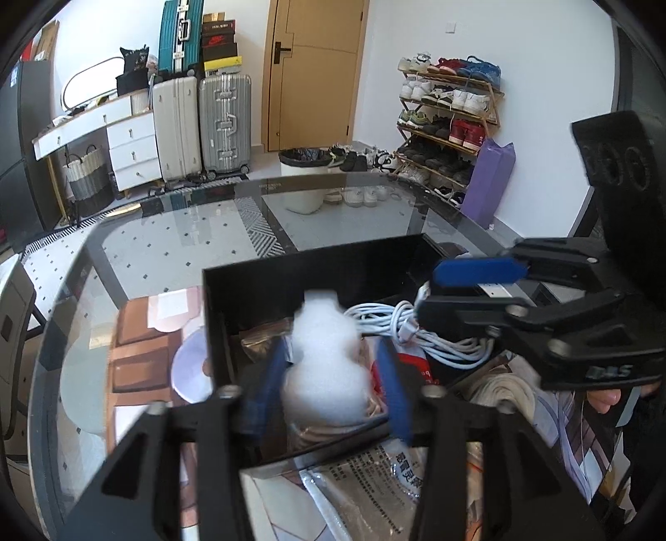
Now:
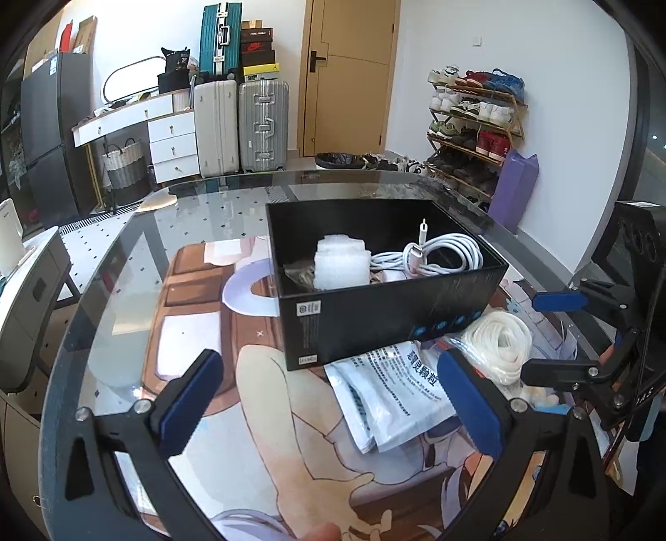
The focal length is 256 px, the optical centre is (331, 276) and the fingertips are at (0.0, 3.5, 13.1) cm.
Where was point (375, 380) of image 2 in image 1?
[359, 494]
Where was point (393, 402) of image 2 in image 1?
[382, 519]
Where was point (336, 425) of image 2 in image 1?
[320, 533]
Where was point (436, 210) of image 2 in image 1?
[426, 243]
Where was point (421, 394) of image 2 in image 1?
[413, 503]
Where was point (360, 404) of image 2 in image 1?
[344, 521]
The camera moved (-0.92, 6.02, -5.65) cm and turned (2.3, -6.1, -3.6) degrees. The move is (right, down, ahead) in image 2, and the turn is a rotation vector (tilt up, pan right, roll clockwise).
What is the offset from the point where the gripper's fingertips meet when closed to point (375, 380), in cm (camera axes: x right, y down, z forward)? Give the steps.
Match in image 1: (359, 494)
Lens distortion: too large to triangulate
Depth by eye ≈ 15.3 cm
Right of the camera ≈ 2.8 cm
Down from the camera ≈ 6.6 cm
Offset = (right, down, depth) - fingertips = (2.8, 6.6, 15.3) - (0.0, 3.5, 13.1) = (2.8, 3.1, 2.2) cm
If I closed now, would that point be between the fingertips? no
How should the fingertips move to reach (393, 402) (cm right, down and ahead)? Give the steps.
Match in image 1: (382, 519)
Lens distortion: too large to triangulate
Depth by eye ≈ 13.6 cm
Right of the camera ≈ 3.7 cm
Down from the camera ≈ 7.5 cm
Offset = (right, down, depth) - fingertips = (3.7, 7.5, 13.6) - (0.0, 3.5, 13.1) = (3.7, 4.0, 0.5) cm
If I closed now, would that point be between the fingertips? no
